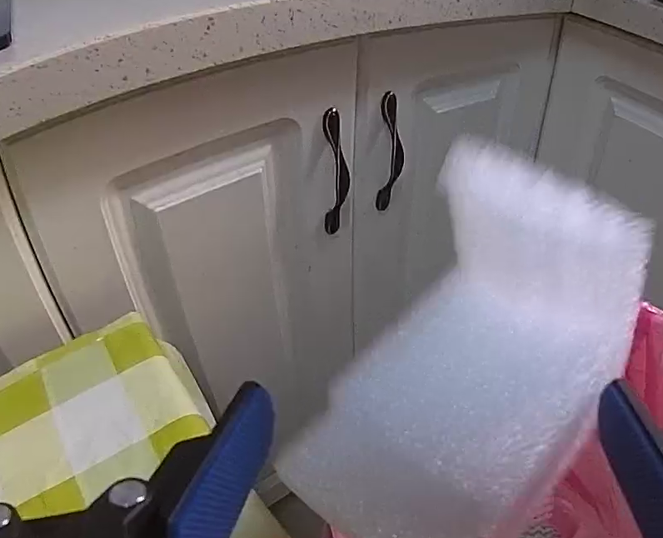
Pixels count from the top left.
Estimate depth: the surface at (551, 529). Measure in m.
About 0.327 metres
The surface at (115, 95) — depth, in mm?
About 307 millimetres
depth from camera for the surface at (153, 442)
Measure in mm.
About 293 millimetres
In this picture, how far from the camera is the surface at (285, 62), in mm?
About 372 millimetres
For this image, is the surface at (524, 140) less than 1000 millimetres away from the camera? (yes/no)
Yes
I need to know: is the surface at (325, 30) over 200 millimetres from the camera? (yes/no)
Yes
